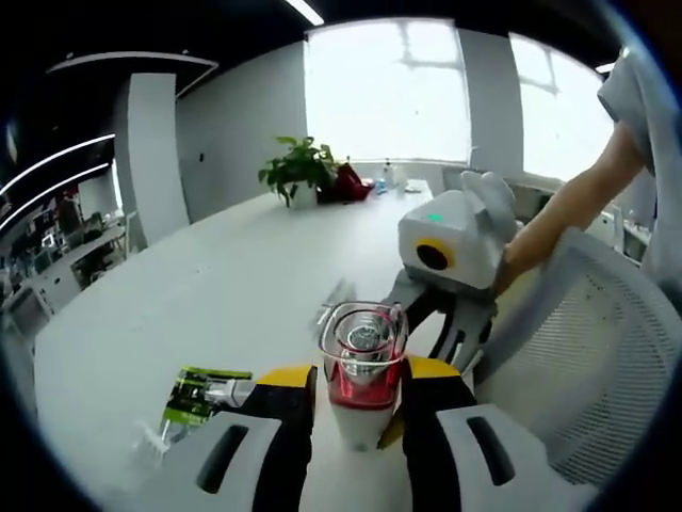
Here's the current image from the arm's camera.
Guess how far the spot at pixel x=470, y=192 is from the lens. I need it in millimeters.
I'd estimate 131 mm.

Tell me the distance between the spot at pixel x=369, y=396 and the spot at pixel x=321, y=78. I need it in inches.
I'd say 111.1 in.

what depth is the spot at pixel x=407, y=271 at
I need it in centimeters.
Around 18.1 cm.

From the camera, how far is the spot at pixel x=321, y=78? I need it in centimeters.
Maybe 197.4 cm.

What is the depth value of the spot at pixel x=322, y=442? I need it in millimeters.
The depth is 166 mm.

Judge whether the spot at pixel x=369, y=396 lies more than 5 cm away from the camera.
yes

